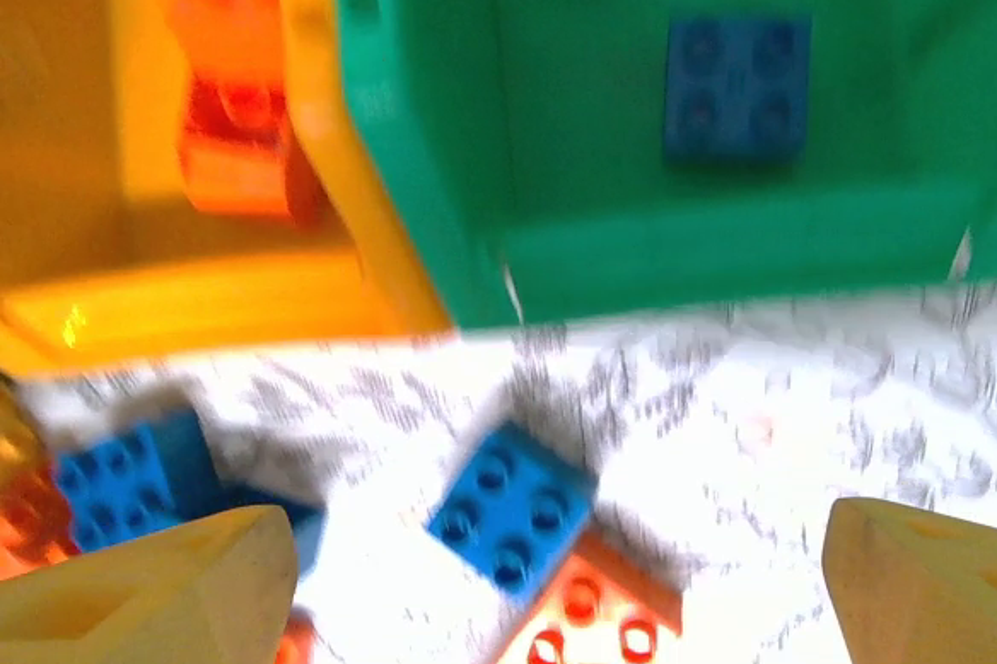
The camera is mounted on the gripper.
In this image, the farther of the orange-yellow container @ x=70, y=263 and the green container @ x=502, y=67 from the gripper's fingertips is the orange-yellow container.
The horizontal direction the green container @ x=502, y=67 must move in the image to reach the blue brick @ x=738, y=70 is right.
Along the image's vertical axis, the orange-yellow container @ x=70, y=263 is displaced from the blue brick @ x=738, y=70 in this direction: down.
